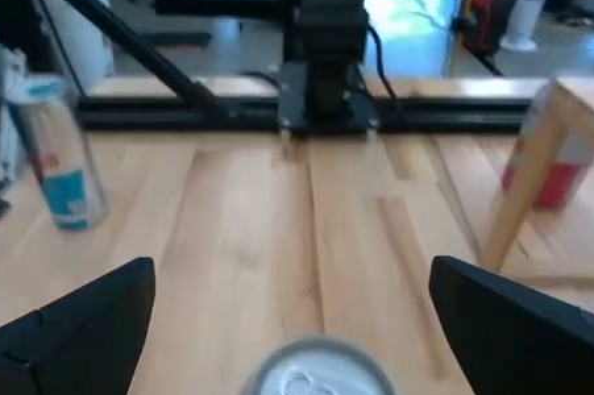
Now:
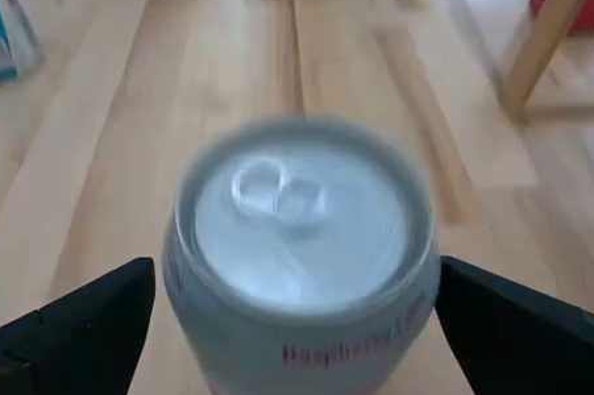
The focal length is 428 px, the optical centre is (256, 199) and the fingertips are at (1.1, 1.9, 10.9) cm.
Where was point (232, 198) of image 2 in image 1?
[280, 393]
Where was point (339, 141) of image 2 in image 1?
[347, 353]
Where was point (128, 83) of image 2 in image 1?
[176, 237]
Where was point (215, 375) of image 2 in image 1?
out of view
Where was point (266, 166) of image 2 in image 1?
[302, 374]
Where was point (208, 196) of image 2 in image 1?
[266, 389]
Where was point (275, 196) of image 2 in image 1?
[307, 394]
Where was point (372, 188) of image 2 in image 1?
[366, 391]
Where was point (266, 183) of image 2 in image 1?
[302, 382]
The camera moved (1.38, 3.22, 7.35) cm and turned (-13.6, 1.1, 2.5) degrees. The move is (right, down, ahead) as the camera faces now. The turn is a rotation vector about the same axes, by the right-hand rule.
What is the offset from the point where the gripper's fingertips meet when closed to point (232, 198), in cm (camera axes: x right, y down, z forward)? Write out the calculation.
Same point in image 1: (280, 393)
Lens distortion: small
Without the rotation = (280, 393) rotated by (13.6, -1.1, -2.5) degrees = (276, 279)
Parallax in y = 279 − 198 = 81 px
Pixels from centre = 279 − 199 = 80 px
Depth = (focal length × move down − pixels from centre × move ahead) ÷ parallax = (428 × 3.22 − 80 × 7.35) ÷ 81 = (1378.16 − 588) ÷ 81 = 790.16 ÷ 81 = 9.8 cm
Right of the camera = (x − centre x) × depth ÷ focal length = (232 − 256) × 9.8 ÷ 428 = -0.5 cm
Down from the camera = (y − centre y) × depth ÷ focal length = (198 − 199) × 9.8 ÷ 428 = 0.0 cm
From the fingertips = (right, down, depth) − fingertips = (-0.5, 0.0, 9.8) − (1.1, 1.9, 10.9) = (-1.6, -1.9, -1.1) cm
If I closed now, would that point be between the fingertips? no
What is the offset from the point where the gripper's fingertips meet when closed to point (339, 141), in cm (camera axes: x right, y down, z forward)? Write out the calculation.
Same point in image 1: (347, 353)
Lens distortion: small
Without the rotation = (347, 353) rotated by (13.6, -1.1, -2.5) degrees = (338, 241)
Parallax in y = 241 − 141 = 100 px
Pixels from centre = 241 − 199 = 42 px
Depth = (focal length × move down − pixels from centre × move ahead) ÷ parallax = (428 × 3.22 − 42 × 7.35) ÷ 100 = (1378.16 − 308.7) ÷ 100 = 1069.46 ÷ 100 = 10.7 cm
Right of the camera = (x − centre x) × depth ÷ focal length = (339 − 256) × 10.7 ÷ 428 = 2.1 cm
Down from the camera = (y − centre y) × depth ÷ focal length = (141 − 199) × 10.7 ÷ 428 = -1.4 cm
From the fingertips = (right, down, depth) − fingertips = (2.1, -1.4, 10.7) − (1.1, 1.9, 10.9) = (1.0, -3.3, -0.2) cm
If I closed now, would that point be between the fingertips? no
